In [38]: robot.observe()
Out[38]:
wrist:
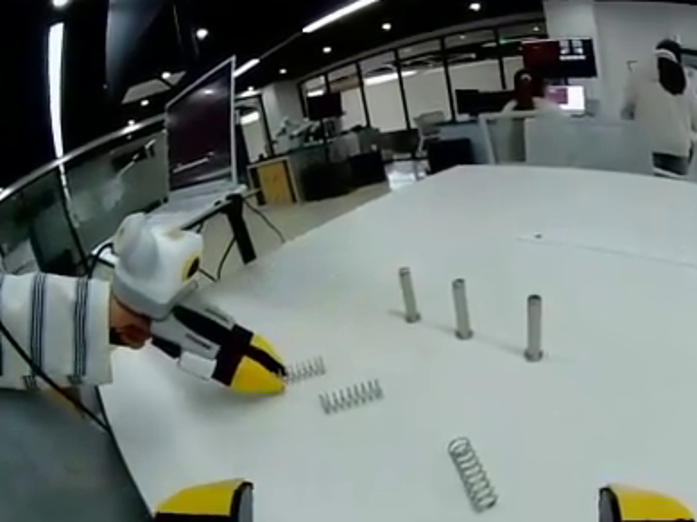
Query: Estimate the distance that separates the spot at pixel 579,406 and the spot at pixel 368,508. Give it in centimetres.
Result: 16.9
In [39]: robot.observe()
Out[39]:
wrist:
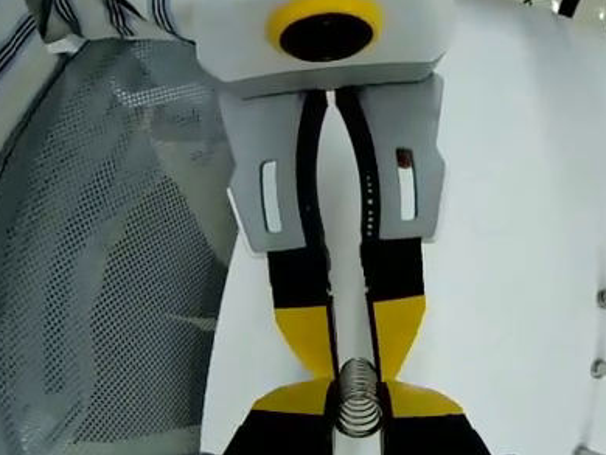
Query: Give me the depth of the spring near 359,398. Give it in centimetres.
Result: 10.4
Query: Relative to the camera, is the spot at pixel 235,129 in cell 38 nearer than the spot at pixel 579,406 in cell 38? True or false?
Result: false
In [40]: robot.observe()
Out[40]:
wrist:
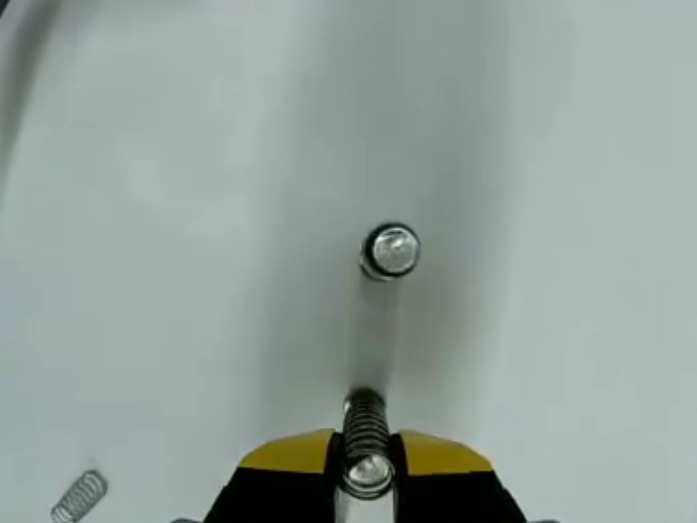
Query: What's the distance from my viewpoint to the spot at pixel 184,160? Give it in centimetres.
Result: 15.8
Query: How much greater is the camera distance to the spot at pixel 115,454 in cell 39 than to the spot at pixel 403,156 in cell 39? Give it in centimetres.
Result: 6.2
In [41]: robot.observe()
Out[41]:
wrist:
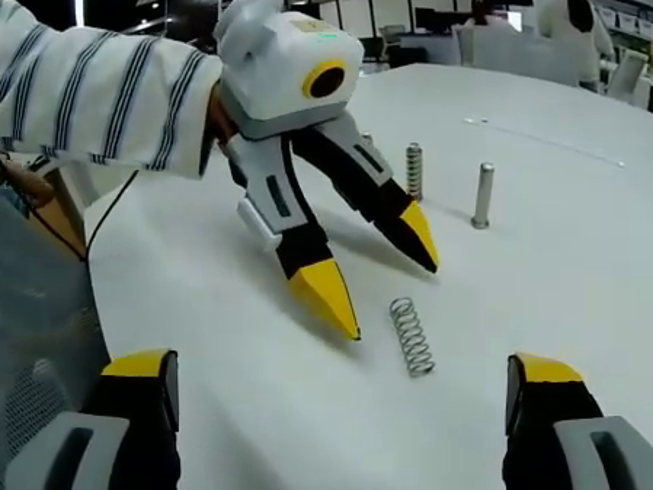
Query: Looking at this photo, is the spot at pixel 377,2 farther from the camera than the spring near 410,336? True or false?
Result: true
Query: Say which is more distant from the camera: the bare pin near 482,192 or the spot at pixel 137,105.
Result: bare pin near 482,192
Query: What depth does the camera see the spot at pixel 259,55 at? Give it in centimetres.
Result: 13.5
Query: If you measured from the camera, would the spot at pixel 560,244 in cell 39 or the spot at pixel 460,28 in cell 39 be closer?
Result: spot at pixel 560,244 in cell 39
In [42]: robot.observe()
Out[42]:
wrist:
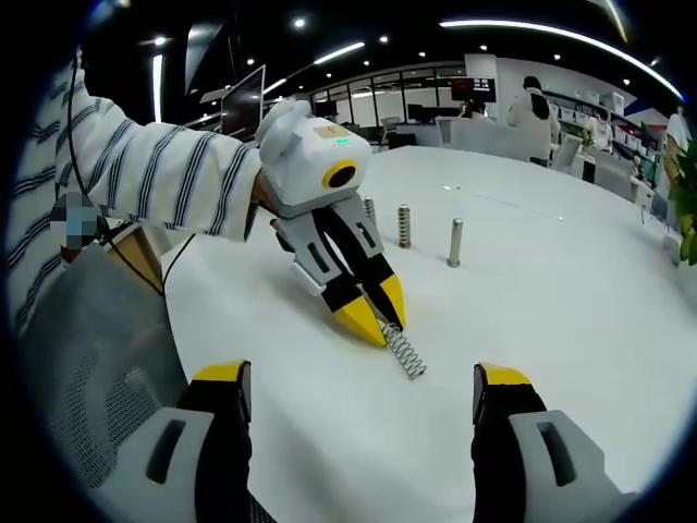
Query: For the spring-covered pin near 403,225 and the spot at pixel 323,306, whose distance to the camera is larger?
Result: spring-covered pin near 403,225
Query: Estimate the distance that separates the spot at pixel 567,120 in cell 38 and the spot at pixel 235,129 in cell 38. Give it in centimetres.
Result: 106.4
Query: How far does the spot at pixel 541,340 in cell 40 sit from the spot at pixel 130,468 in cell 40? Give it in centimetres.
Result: 20.3
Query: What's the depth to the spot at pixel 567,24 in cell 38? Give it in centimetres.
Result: 416.8
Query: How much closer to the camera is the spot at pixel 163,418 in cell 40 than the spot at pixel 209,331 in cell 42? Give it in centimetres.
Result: 7.1
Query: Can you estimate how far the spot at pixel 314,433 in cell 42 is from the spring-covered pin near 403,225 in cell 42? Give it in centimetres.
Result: 24.9
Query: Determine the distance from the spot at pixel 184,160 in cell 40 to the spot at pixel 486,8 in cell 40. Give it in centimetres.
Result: 16.6
